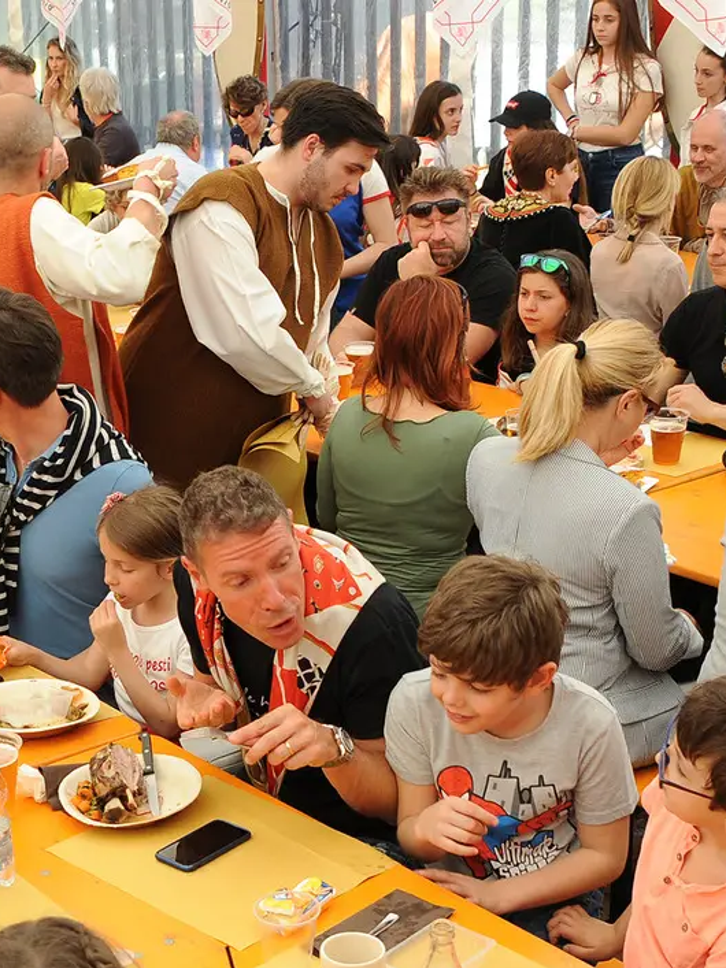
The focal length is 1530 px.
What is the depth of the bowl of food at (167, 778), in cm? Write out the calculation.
Edge pixels: (60, 803), (203, 783)
True size across the line of sight ≈ 27.5 cm
Size in pixels = √((203 − 60)² + (803 − 783)²) = 144 px
Depth = focal length × true size / size in pixels = 1530 × 27.5 / 144 = 292.2 cm
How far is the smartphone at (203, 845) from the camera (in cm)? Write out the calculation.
Edge pixels: (168, 866), (240, 826)
True size across the line of sight ≈ 14.8 cm
Size in pixels = √((240 − 168)² + (866 − 826)²) = 82 px
Depth = focal length × true size / size in pixels = 1530 × 14.8 / 82 = 276.1 cm
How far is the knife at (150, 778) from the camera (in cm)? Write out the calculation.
Edge pixels: (144, 730), (154, 814)
True size across the line of sight ≈ 16.0 cm
Size in pixels = √((154 − 144)² + (814 − 730)²) = 85 px
Depth = focal length × true size / size in pixels = 1530 × 16.0 / 85 = 288.0 cm
